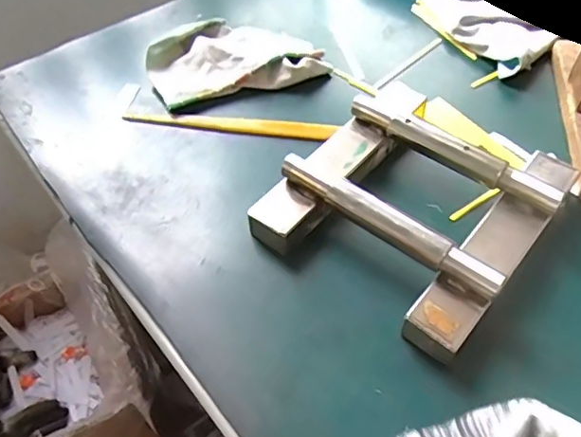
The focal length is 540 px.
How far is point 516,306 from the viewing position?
0.360 meters

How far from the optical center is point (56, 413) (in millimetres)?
840

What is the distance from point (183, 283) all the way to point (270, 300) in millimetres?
66

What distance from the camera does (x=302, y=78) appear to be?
532 millimetres

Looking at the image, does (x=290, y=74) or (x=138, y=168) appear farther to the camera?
(x=290, y=74)

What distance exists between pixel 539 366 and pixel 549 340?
0.020 meters

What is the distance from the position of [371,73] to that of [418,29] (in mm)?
97

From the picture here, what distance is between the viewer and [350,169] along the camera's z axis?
1.404 feet

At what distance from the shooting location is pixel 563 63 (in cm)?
52.1

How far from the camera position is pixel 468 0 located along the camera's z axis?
61.4 cm

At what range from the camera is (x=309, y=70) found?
0.530m

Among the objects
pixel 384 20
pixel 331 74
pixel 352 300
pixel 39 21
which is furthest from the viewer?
pixel 39 21

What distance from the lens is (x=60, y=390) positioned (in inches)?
34.93

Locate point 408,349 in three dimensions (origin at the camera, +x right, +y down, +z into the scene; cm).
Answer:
(7.8, 8.7, 35.6)

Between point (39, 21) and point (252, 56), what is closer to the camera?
point (252, 56)

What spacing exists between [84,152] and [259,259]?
7.88 inches

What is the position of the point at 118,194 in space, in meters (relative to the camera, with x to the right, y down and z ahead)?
(-0.145, -0.020, 0.451)

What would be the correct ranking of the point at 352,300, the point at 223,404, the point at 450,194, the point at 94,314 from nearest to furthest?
the point at 223,404 < the point at 352,300 < the point at 450,194 < the point at 94,314

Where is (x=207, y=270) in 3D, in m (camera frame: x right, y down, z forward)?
(-0.063, 0.039, 0.404)

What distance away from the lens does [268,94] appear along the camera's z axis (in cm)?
53.6

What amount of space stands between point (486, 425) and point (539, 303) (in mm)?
223

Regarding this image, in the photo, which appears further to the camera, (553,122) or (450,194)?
(553,122)

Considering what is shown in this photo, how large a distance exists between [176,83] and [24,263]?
0.717m
